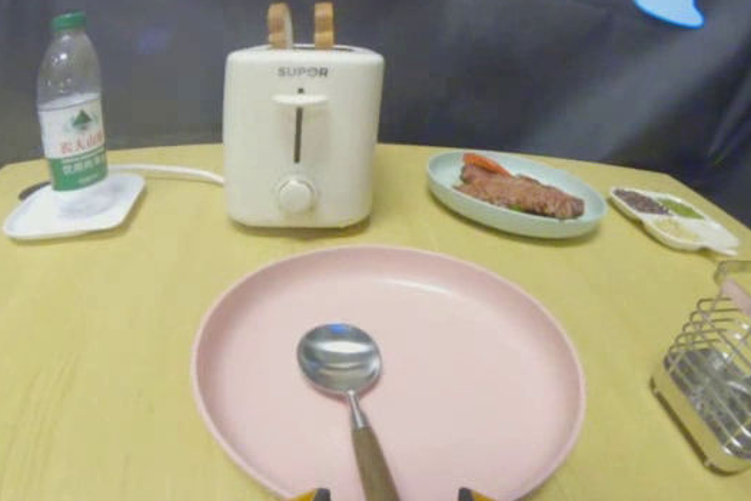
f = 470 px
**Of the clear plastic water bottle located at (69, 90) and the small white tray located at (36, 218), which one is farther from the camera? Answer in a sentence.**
Comparing the small white tray located at (36, 218) with the clear plastic water bottle located at (69, 90), the object at greater depth is the small white tray.

